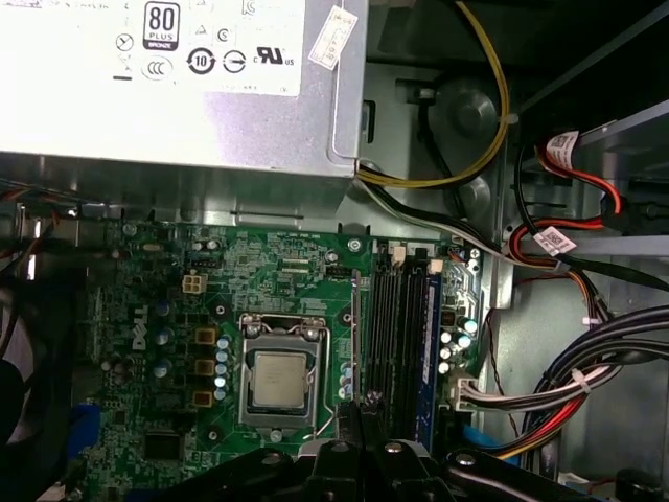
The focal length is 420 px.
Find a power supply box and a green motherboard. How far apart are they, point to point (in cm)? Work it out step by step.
Power supply box: pixel (214, 105), depth ≈ 10.3 cm
Green motherboard: pixel (220, 328), depth ≈ 24.4 cm
Gap in the image plane ≈ 8.9 cm
Depth gap = 24.4 - 10.3 = 14.1 cm
Total distance = sqrt(gap in the image plane^2 + depth gap^2) = sqrt(8.9^2 + 14.1^2) = 16.7 cm
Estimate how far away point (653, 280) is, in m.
0.186
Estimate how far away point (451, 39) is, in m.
0.217
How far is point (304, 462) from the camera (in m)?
0.105
